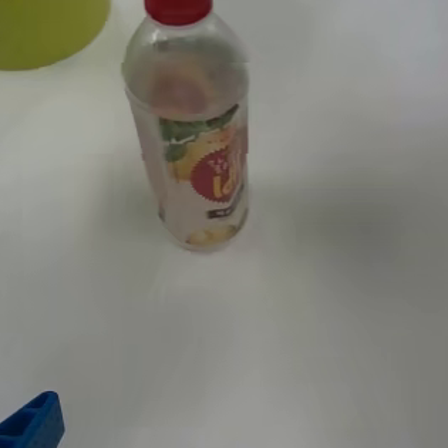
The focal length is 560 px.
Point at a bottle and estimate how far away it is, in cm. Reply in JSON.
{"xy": [187, 84], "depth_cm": 27.5}
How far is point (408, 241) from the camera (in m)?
0.42
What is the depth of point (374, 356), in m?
0.38
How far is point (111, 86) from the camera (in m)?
0.49
